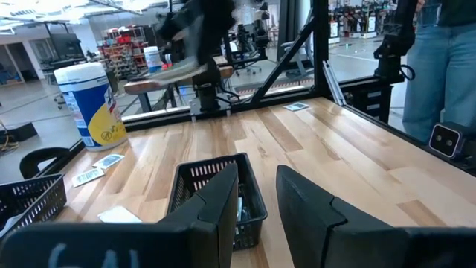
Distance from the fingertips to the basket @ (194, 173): 29.0 centimeters.
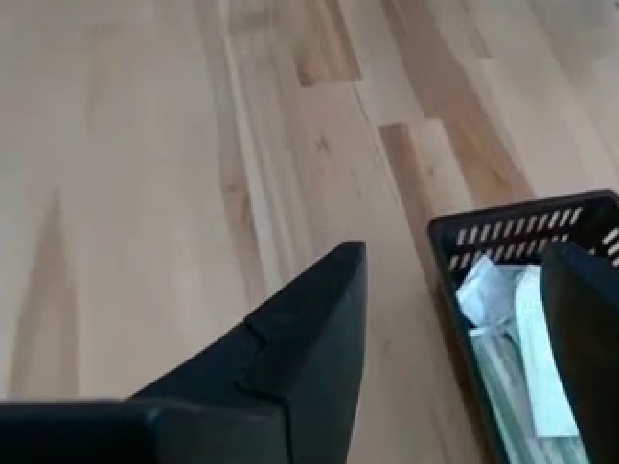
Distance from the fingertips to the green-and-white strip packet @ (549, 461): 22.7 centimeters.
